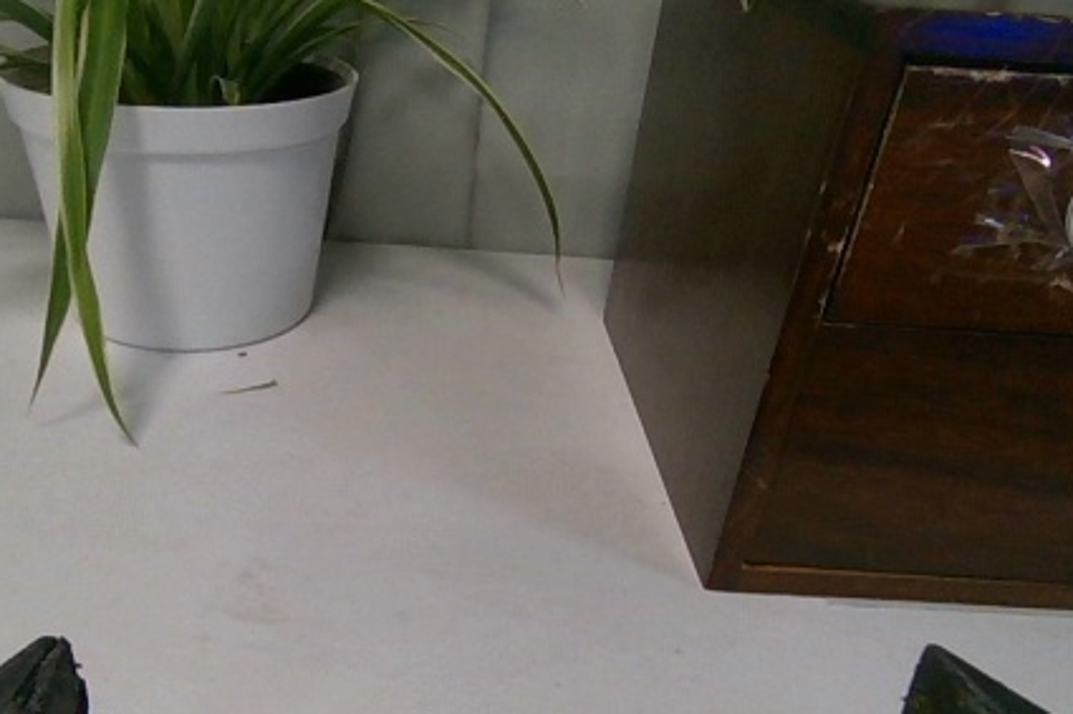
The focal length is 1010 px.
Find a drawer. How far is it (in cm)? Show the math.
Pixel: (955, 248)
Opposite edges: (1011, 330), (1026, 71)
Size in pixels = sqrt((1026 - 1011)^2 + (330 - 71)^2) = 259 px
Actual size: about 8.2 cm
Distance = focal length * actual size / size in pixels = 1010 * 8.2 / 259 = 32.0 cm
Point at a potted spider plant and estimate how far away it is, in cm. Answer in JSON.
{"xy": [165, 21], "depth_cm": 49.1}
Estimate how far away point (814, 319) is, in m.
0.33
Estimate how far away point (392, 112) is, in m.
0.65
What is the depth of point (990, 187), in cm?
30.7
